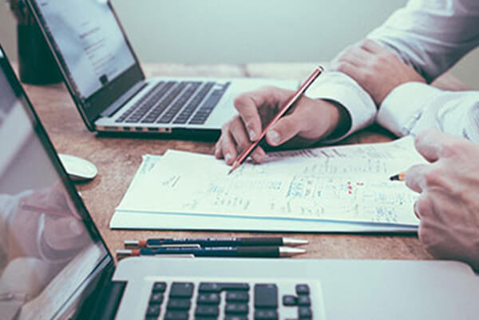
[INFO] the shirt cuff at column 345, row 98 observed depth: 71.1 cm.
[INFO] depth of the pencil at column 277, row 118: 63.6 cm.
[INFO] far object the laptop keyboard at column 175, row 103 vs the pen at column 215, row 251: The laptop keyboard.
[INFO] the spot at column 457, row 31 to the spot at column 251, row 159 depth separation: 20.7 cm.
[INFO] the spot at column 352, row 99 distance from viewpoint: 71.6 cm.
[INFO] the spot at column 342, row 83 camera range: 74.2 cm.
